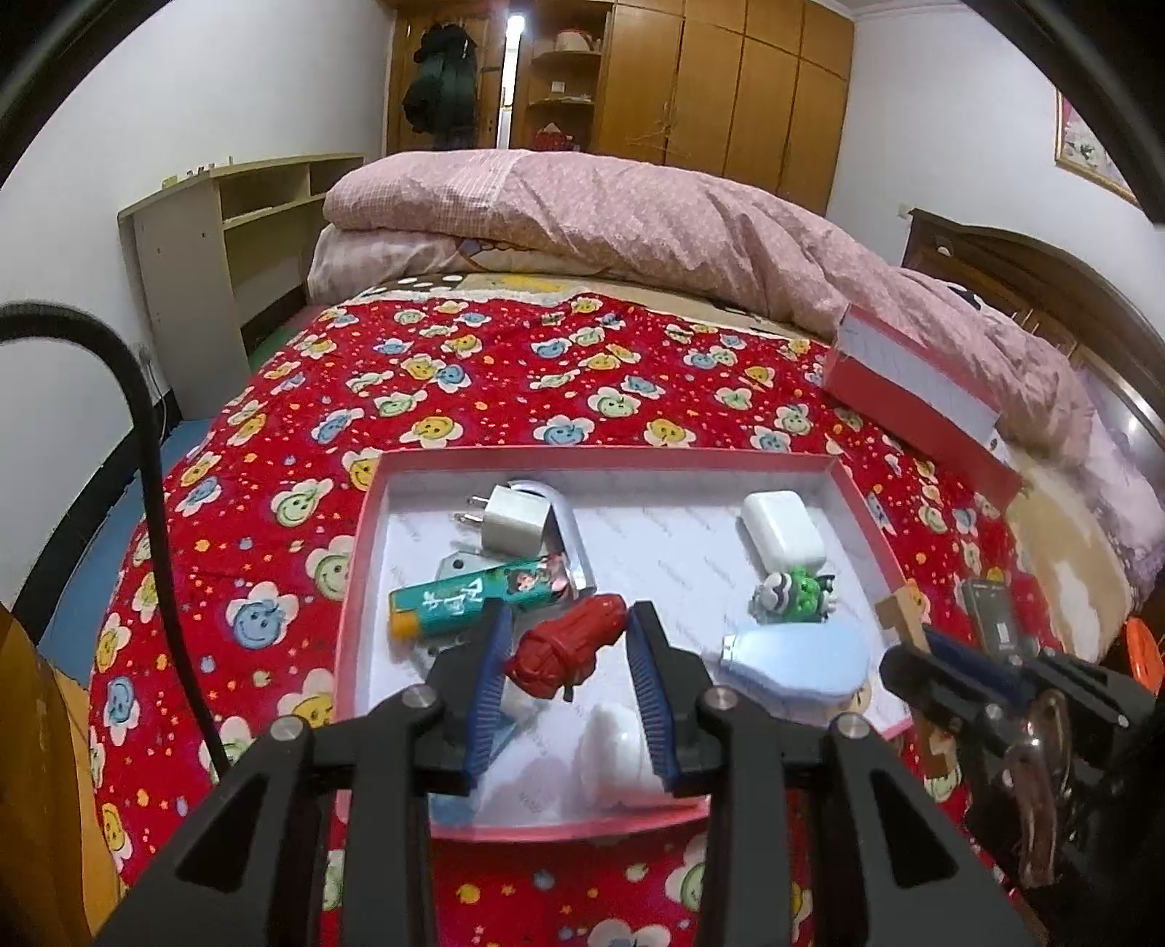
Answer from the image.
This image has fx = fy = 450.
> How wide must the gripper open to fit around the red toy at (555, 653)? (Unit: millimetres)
18 millimetres or so.
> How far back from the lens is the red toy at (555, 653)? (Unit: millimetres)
Its depth is about 110 millimetres.
